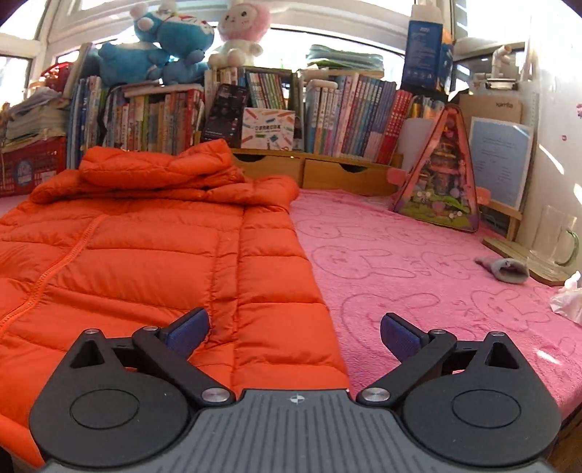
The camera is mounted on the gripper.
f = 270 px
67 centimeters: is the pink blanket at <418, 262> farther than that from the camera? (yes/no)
no
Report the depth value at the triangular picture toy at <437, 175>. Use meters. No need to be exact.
about 0.48 meters
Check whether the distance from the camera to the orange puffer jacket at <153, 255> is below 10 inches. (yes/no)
yes
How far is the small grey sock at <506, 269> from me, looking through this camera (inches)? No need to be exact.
about 11 inches
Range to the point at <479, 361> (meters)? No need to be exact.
about 0.06 meters
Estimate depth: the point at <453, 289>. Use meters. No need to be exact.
about 0.25 meters
